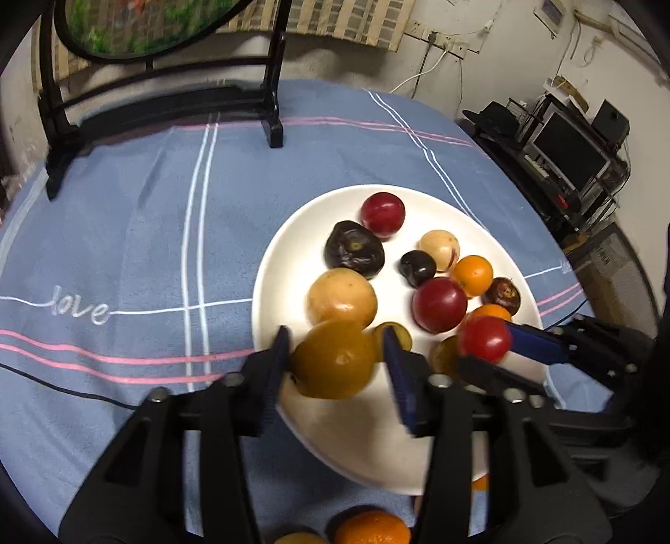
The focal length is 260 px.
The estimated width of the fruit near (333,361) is 0.04 meters.
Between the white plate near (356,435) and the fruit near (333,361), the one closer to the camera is the fruit.
